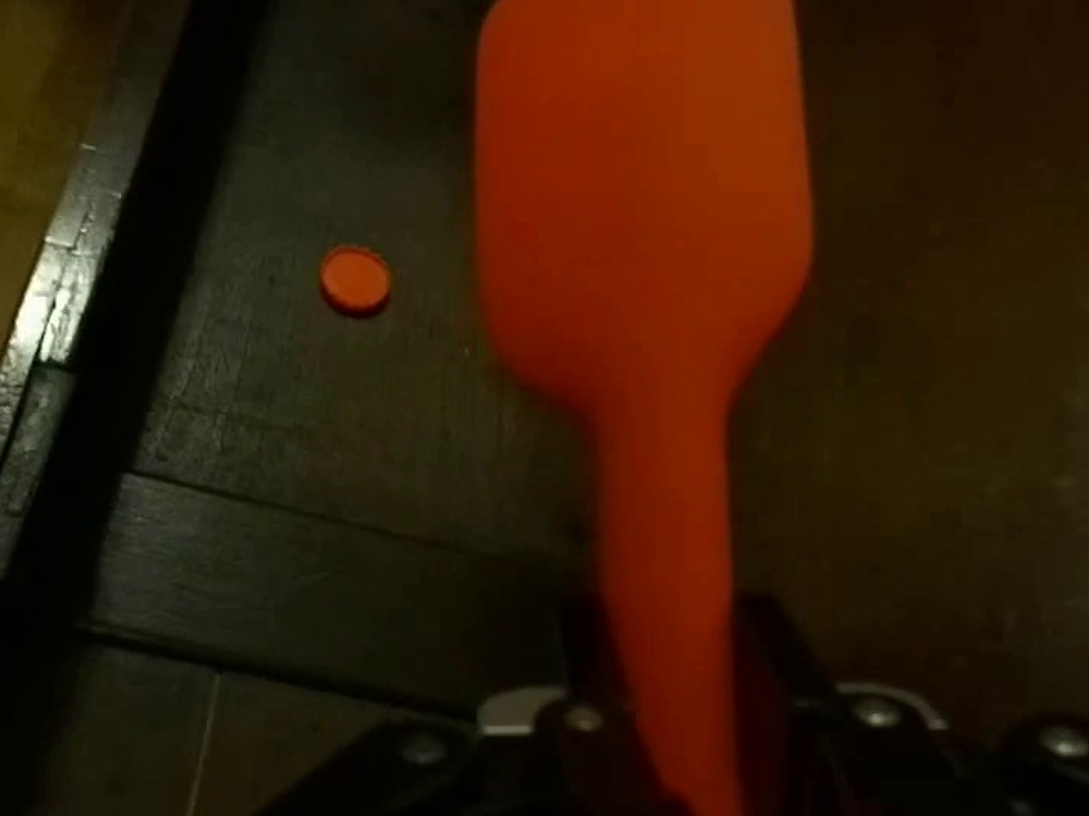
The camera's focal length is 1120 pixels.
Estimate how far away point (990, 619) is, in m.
0.29
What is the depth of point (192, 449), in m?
0.46
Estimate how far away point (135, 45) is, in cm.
43.1
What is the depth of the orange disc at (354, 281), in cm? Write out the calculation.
Real span ≈ 3.4 cm
Edge pixels: (317, 281), (392, 281)
Span in the image = 392 - 317 = 75 px
Distance = focal length · real span / span in the image = 1120 · 3.4 / 75 = 50.8 cm
